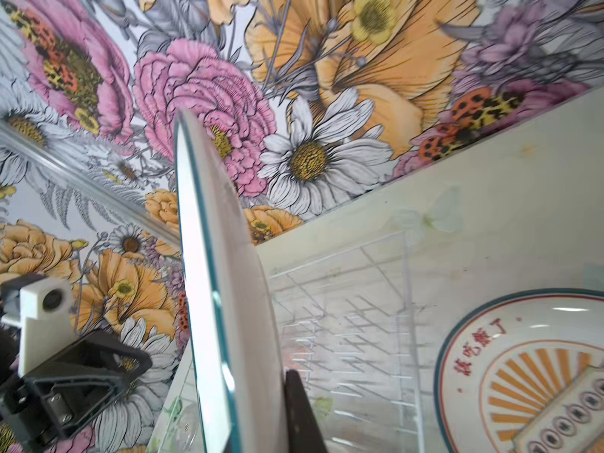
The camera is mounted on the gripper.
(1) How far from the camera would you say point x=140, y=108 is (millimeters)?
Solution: 543
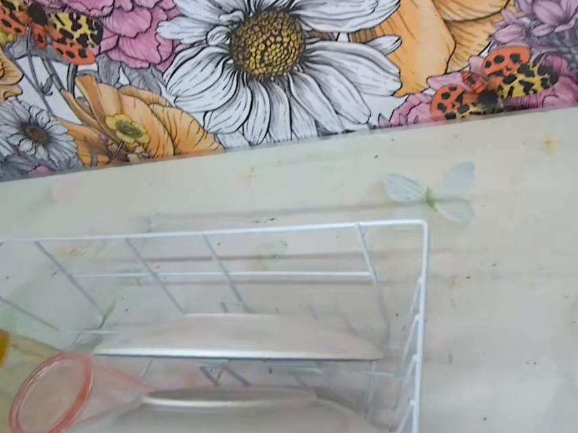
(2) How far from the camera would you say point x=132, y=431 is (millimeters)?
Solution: 255
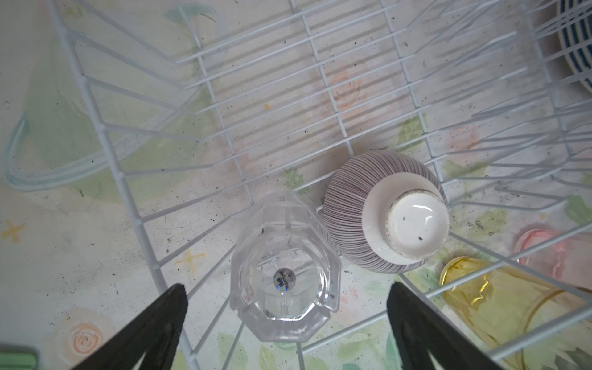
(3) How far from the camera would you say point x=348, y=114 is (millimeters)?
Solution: 234
